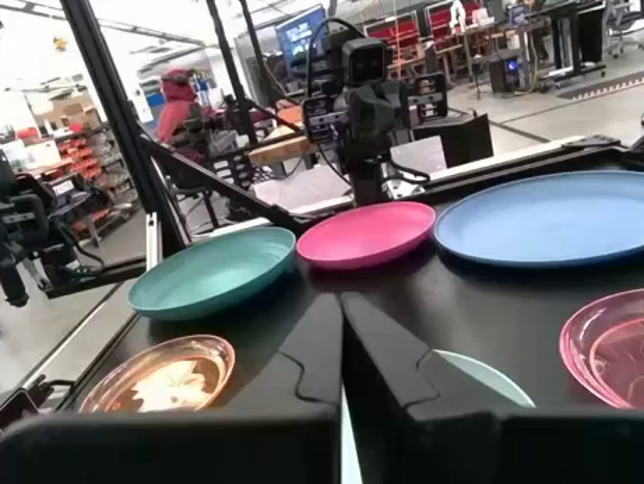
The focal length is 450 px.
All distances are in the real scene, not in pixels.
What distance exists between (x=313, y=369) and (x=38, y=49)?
5.731 m

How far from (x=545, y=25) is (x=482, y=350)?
5.191 metres

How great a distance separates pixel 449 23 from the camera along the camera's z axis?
15.297 feet

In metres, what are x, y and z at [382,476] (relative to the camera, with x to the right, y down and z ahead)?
(0.009, 0.037, 0.072)

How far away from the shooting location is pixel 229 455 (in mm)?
34

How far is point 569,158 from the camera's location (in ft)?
2.311

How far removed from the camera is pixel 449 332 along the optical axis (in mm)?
393

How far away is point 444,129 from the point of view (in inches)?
94.11

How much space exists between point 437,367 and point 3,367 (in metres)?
3.287

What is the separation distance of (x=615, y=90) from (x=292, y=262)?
4.331 meters

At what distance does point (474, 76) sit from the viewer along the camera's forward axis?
4.788 m

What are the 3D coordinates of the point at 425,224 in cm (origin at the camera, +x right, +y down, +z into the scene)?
(13.5, -2.3, 60.7)

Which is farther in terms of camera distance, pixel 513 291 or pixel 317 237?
pixel 317 237

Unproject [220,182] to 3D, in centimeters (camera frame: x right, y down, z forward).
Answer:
(-18.2, -10.5, 79.4)

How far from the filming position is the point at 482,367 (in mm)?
335

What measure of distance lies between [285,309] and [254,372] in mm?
106

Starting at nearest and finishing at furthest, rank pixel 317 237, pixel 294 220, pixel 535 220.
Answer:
1. pixel 535 220
2. pixel 317 237
3. pixel 294 220

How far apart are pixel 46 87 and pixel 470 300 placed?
5431 millimetres

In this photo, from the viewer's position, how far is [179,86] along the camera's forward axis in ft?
9.234

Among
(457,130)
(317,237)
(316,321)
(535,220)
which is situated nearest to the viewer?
(316,321)

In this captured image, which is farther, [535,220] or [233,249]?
[233,249]

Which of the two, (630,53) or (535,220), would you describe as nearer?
(535,220)

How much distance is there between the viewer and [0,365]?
2636mm
